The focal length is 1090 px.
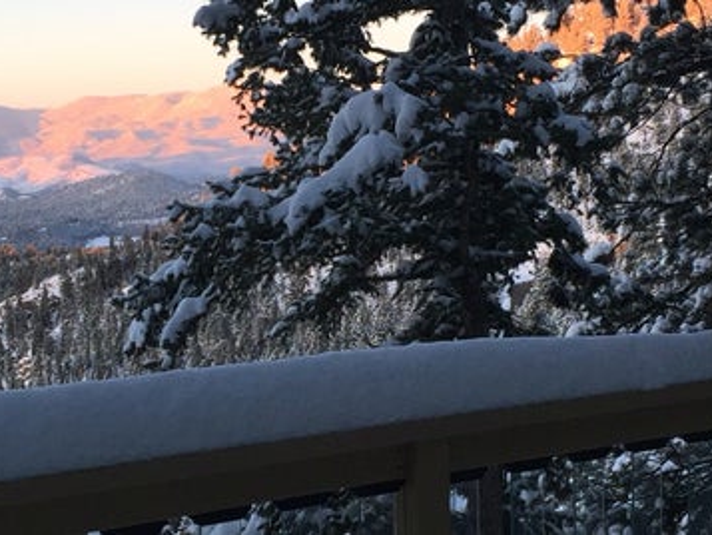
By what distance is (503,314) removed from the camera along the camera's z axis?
11.5 meters

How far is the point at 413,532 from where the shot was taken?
182 cm

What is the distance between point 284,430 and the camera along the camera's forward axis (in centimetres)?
156

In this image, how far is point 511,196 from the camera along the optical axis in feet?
36.0

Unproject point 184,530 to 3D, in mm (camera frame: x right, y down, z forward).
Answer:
(-265, 406, 1675)

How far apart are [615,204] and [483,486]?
8.88 m

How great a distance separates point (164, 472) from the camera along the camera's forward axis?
1.48 meters

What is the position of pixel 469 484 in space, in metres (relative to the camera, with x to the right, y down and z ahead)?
(0.19, 0.37, 1.89)

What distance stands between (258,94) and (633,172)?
3943mm

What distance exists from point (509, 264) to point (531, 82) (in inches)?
71.8

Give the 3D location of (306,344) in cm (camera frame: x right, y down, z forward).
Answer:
(-109, 168, 2385)

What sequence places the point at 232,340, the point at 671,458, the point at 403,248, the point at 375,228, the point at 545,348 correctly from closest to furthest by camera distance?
the point at 545,348 → the point at 671,458 → the point at 375,228 → the point at 403,248 → the point at 232,340

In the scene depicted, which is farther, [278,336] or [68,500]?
[278,336]

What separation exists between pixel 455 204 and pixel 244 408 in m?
9.56

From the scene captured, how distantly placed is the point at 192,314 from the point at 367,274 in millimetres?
2307

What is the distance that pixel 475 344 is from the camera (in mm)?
1809

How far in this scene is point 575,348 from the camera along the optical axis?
6.20ft

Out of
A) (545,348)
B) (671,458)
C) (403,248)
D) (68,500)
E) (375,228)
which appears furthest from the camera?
(403,248)

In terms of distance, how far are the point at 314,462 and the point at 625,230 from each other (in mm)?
9481

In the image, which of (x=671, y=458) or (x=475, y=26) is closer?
(x=671, y=458)

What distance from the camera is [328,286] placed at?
1096cm

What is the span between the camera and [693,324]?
32.5 feet
